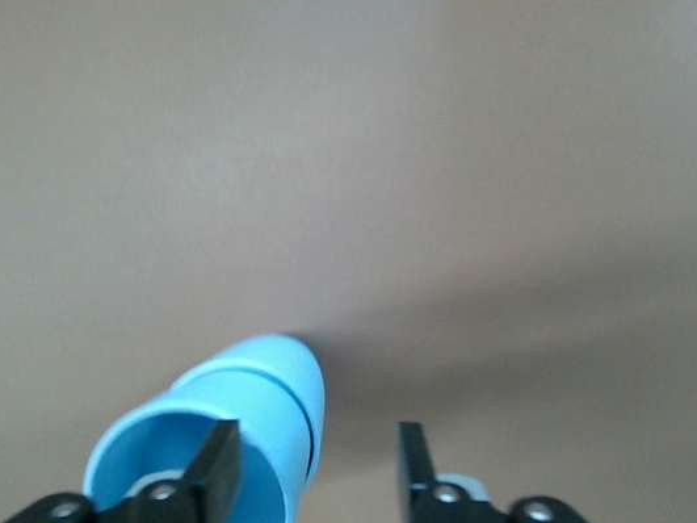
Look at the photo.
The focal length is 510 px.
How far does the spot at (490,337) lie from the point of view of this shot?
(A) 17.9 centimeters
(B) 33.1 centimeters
B
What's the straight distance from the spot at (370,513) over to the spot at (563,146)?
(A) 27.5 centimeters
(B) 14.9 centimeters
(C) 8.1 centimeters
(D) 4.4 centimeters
A
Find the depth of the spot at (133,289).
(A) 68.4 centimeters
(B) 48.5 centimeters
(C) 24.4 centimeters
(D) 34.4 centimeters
D
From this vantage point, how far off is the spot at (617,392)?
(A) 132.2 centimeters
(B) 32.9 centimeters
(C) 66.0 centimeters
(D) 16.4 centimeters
B
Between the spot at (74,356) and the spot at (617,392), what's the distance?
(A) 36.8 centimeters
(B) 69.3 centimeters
A
